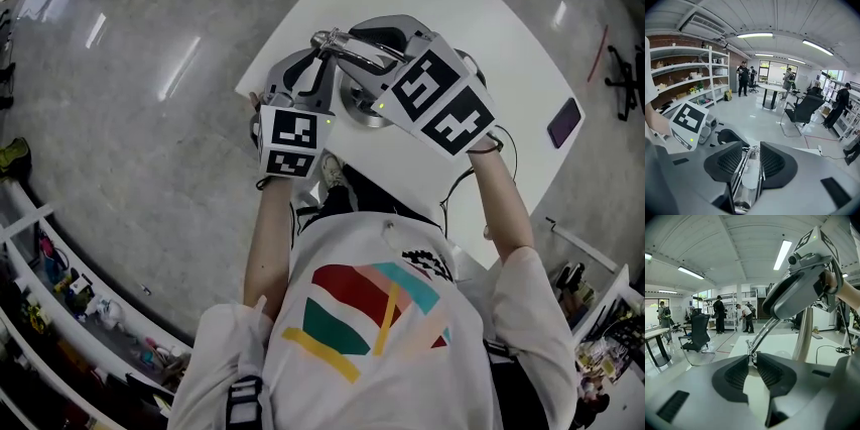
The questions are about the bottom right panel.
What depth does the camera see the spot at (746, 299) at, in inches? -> roughly 169.6in
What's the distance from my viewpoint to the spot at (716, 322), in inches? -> roughly 107.8in
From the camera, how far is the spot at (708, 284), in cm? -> roughly 302.9cm
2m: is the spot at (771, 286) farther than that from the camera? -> yes
